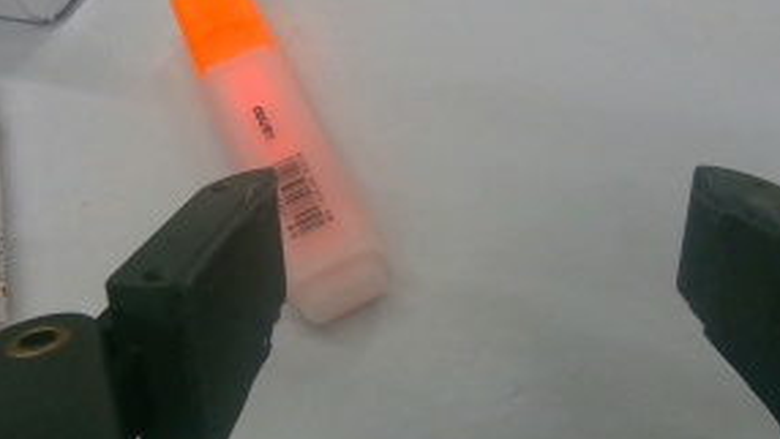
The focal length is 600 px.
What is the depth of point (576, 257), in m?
0.15
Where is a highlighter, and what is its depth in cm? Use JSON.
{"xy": [290, 154], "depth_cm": 15.0}
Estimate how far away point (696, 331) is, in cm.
13.5
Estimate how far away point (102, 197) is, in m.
0.17
